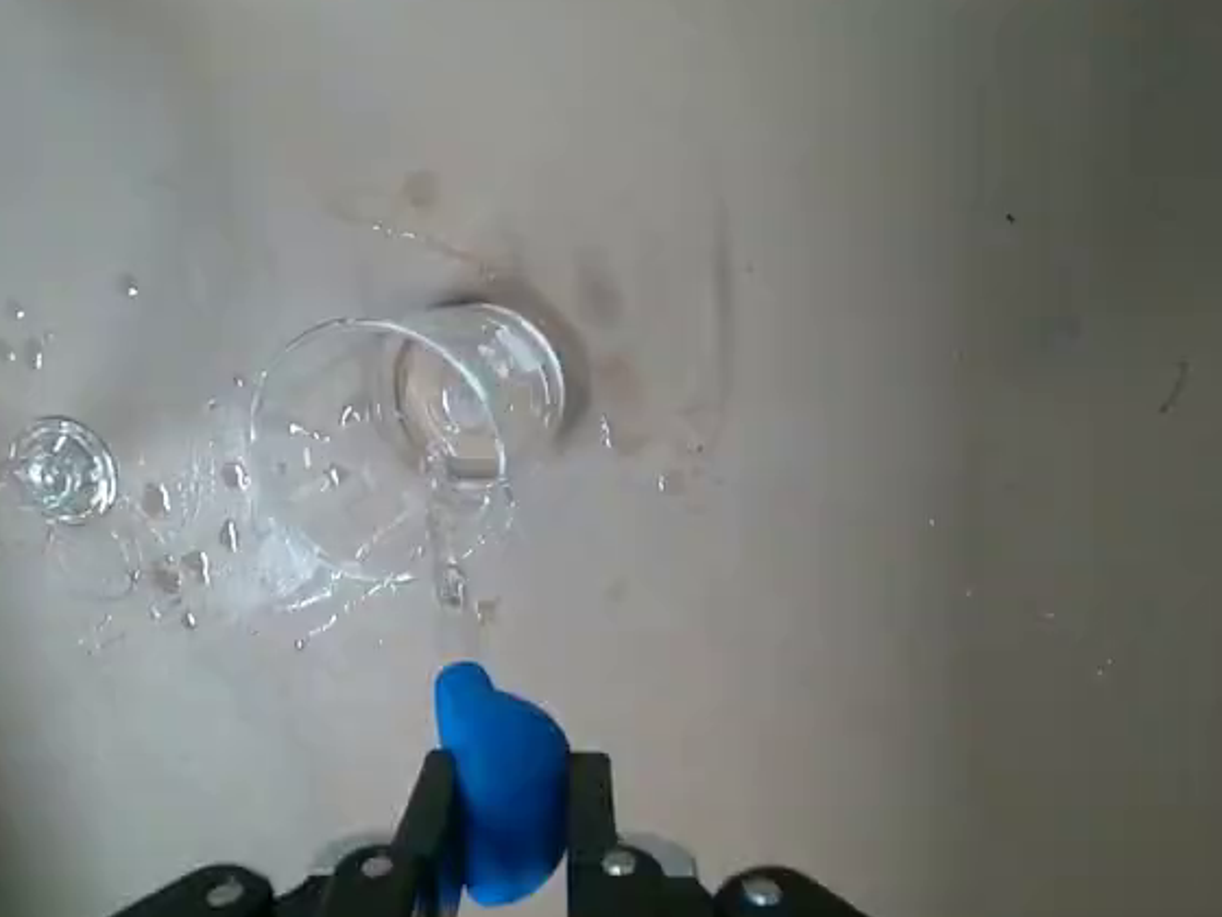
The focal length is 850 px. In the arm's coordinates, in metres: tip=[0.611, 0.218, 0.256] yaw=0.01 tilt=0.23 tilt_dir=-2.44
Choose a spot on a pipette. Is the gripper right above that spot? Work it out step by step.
Pipette: pixel (505, 798)
Where the gripper would land: (521, 791)
Offset right in the picture ≈ 0.002 m
Offset up in the picture ≈ 0.011 m
Picture right, in the arm's axes = (cos(yaw), sin(yaw)) = (cos(0.01), sin(0.01)) = (1.000, 0.010)
Picture up, in the arm's axes = (-sin(yaw), cos(yaw)) = (-0.010, 1.000)
Move = offset right · picture right + offset up · picture up = 0.002 · (1.000, 0.010) + 0.011 · (-0.010, 1.000) = (0.002, 0.011) m
Target = tip + move = (0.611, 0.218) + (0.002, 0.011) = (0.613, 0.229) m
Length of the move = √(0.002² + 0.011²) = 0.011 m
Lined up (within 0.02 m)? 0.011 < 0.02, so yes
